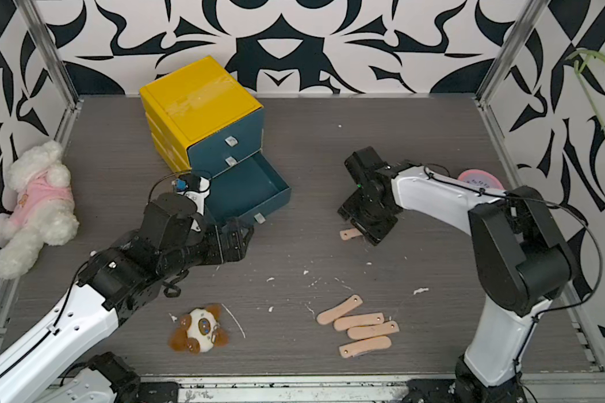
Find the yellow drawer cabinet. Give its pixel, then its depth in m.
(182, 111), 0.857 m
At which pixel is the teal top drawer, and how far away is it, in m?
(219, 143), 0.866 m
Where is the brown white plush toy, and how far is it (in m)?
(198, 330), 0.802 m
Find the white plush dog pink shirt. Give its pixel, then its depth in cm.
(43, 211), 89.6 cm
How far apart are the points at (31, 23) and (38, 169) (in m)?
0.357
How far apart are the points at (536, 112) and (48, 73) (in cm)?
124.0
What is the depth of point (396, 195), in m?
0.698
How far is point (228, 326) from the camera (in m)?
0.846
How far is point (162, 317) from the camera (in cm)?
85.4
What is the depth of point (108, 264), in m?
0.546
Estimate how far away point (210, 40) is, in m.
1.126
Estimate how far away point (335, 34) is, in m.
1.124
